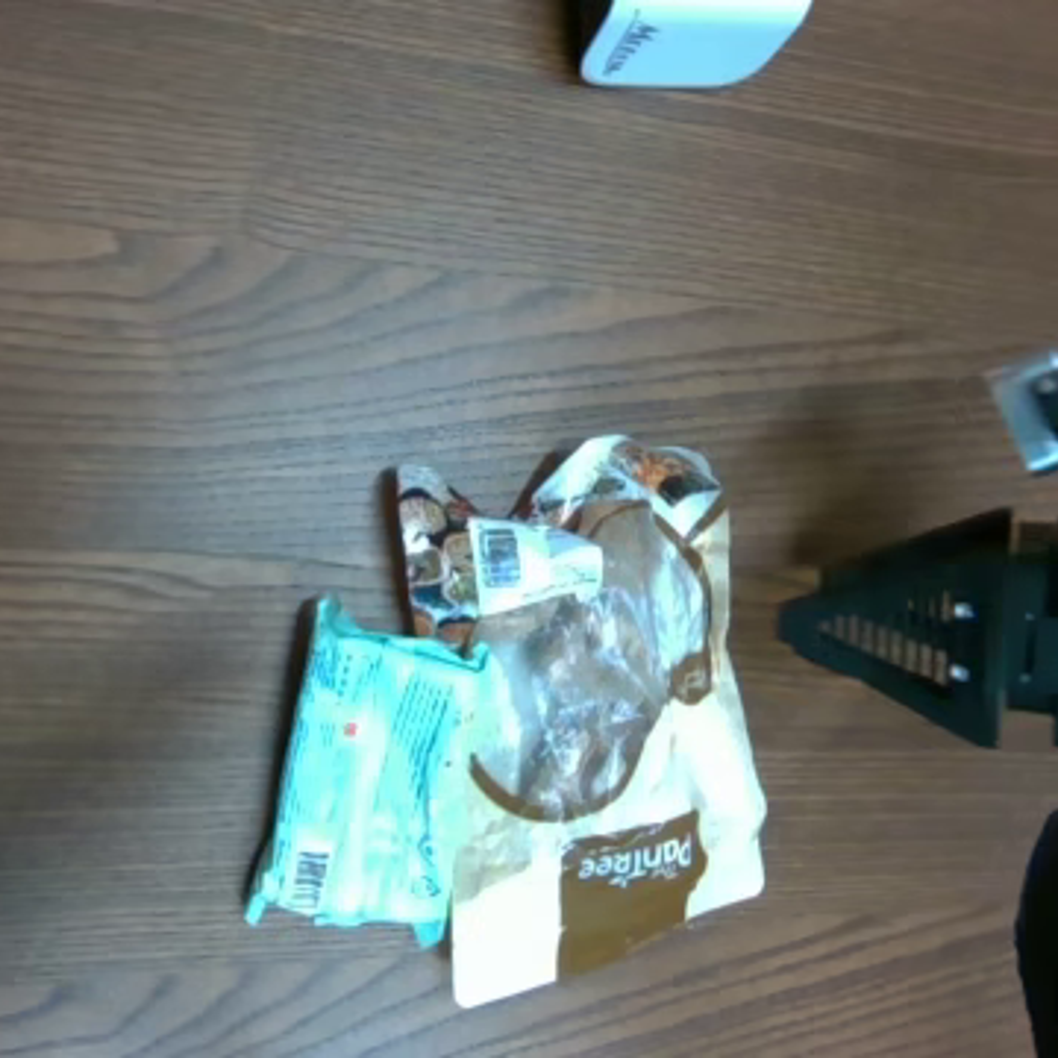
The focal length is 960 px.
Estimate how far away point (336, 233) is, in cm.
38.6
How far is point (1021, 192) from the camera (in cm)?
48.2
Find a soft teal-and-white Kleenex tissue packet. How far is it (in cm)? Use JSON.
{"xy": [368, 824], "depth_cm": 36.2}
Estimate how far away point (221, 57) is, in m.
0.375
